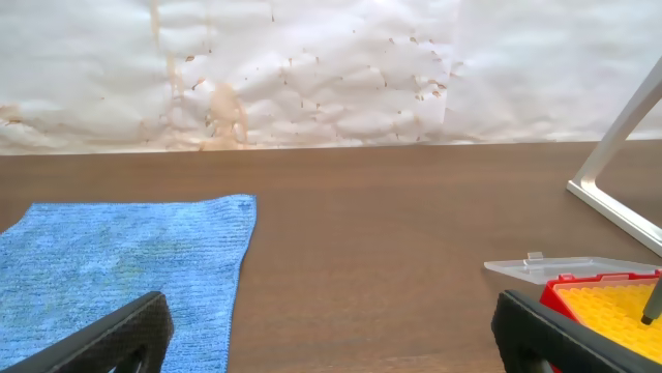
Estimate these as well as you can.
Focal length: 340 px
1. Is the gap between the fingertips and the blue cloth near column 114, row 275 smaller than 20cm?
nope
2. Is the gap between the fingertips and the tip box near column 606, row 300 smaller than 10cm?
nope
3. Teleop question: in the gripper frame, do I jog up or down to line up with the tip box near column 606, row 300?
down
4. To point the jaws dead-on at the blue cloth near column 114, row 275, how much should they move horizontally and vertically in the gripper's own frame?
left: 22.4cm, down: 15.4cm
